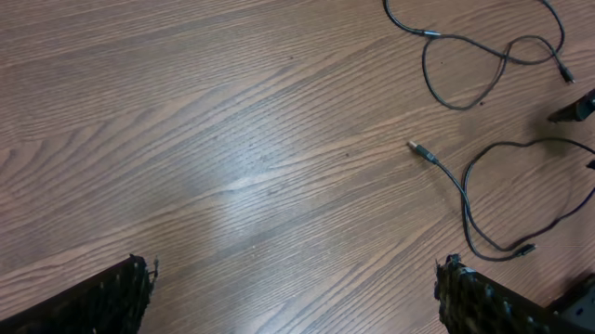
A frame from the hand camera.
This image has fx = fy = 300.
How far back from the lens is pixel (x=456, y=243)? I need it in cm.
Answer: 44.6 cm.
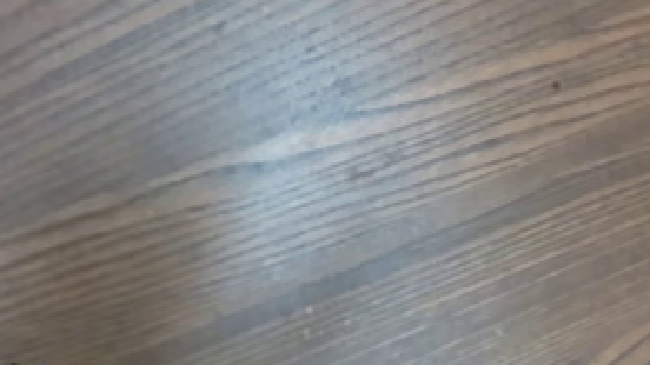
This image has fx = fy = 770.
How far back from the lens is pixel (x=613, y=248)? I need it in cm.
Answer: 40.0 cm.
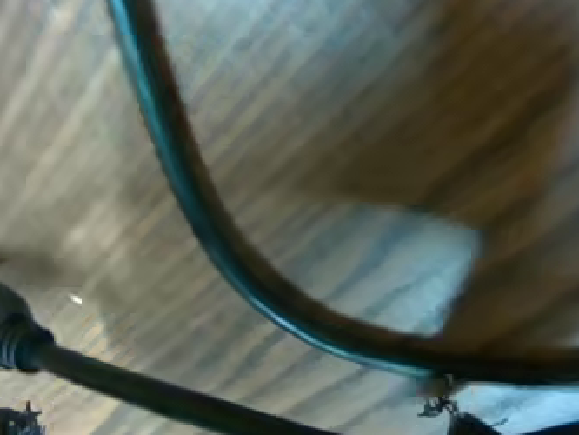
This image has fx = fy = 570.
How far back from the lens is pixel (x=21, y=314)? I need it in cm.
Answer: 10.5 cm.
